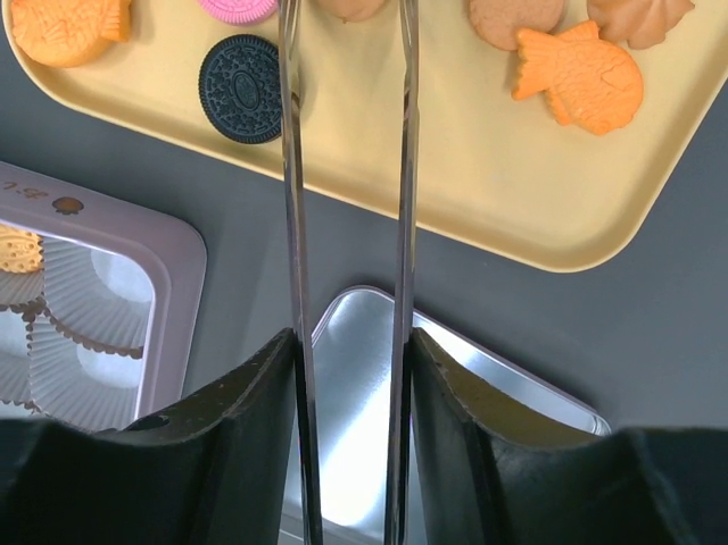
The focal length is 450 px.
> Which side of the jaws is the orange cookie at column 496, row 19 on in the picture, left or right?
Right.
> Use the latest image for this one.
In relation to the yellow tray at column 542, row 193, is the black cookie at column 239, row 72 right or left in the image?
Left.
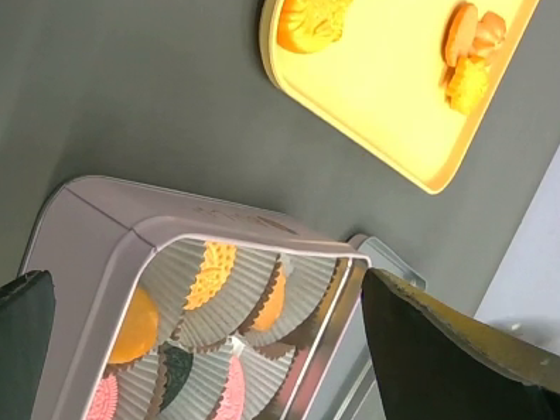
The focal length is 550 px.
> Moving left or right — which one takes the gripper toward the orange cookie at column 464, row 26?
Right.
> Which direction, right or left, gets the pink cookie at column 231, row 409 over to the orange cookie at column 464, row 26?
Right.
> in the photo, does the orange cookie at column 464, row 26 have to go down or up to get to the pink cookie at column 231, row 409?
Down.
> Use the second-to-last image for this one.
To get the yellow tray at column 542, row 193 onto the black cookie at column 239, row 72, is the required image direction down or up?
Up.
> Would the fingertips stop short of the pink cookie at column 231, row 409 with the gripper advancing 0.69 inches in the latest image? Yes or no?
Yes.
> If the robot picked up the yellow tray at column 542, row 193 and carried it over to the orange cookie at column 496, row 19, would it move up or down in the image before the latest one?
Up.
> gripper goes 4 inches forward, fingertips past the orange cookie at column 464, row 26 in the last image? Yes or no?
No.
